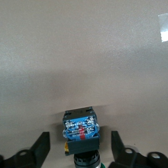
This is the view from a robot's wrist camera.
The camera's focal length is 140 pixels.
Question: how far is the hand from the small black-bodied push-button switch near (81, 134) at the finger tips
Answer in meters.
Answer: 0.029 m

